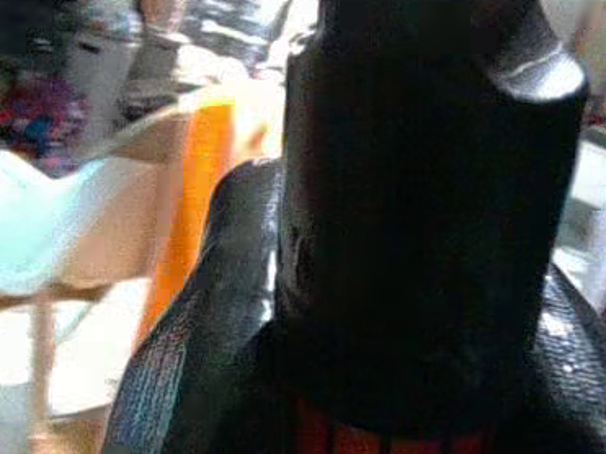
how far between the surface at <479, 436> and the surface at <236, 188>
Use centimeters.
About 4.1 centimetres, straight-line.
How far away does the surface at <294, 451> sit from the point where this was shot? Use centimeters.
The surface at <294, 451> sits about 6.4 centimetres away.
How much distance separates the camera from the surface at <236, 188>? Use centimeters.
That's 8.4 centimetres.
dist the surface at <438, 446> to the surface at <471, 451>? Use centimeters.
Somewhere around 0.4 centimetres.
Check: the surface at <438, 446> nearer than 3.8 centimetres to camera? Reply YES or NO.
NO
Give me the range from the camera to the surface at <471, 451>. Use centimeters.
Approximately 6.1 centimetres.
